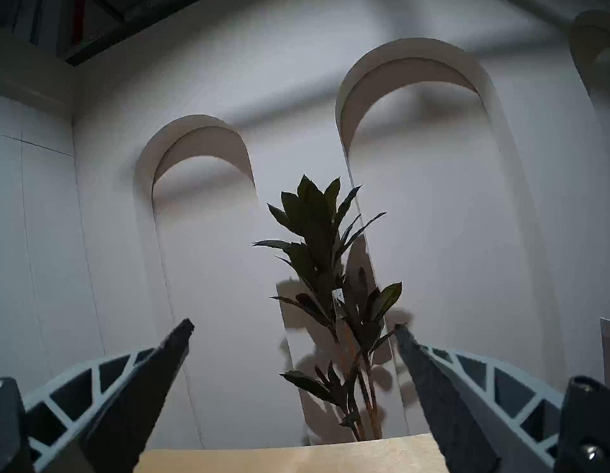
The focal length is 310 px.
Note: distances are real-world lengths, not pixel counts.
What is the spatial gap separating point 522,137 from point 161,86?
2.025 m

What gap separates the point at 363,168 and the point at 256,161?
0.584m

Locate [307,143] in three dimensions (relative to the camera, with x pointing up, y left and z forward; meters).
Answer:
(0.483, -0.012, 1.602)

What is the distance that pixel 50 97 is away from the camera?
1.762 meters

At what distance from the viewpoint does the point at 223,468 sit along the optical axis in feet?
1.966

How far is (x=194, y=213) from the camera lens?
192.5 centimetres

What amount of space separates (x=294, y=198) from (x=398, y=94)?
0.973 meters

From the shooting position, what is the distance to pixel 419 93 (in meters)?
1.678

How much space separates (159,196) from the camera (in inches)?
78.61

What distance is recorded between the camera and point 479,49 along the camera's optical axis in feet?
4.715

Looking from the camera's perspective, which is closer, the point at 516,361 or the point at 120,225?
the point at 516,361

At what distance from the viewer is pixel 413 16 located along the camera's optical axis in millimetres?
1526

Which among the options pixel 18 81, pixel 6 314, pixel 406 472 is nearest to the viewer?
pixel 406 472

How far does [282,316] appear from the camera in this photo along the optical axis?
1564 millimetres

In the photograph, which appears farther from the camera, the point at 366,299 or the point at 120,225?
the point at 120,225

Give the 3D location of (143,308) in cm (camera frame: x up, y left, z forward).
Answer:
(-41.8, 95.6, 174.4)

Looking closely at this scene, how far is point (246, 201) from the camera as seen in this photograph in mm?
1844

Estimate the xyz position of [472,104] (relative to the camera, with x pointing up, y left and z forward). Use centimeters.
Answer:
(71.9, -90.2, 160.5)

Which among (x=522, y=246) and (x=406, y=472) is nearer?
(x=406, y=472)

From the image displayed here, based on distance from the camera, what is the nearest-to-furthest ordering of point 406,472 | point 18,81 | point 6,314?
point 406,472 < point 6,314 < point 18,81

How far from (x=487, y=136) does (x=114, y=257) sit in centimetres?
224.4

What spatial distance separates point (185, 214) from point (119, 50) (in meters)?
1.277

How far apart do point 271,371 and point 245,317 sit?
351mm
